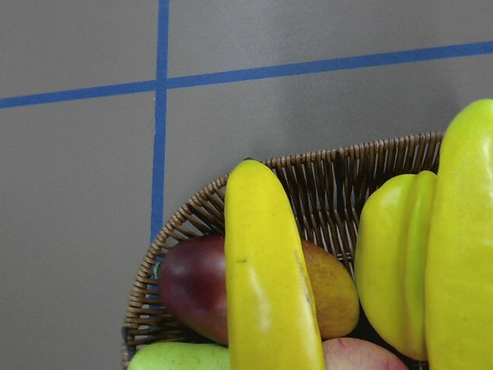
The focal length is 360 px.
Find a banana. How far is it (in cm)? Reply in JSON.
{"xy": [266, 292], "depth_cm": 14.7}
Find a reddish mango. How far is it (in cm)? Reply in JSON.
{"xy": [192, 286], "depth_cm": 20.8}
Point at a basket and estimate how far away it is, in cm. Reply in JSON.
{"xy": [324, 165], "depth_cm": 23.2}
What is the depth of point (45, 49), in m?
0.338
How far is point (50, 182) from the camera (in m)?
0.308
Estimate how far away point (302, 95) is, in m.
0.286
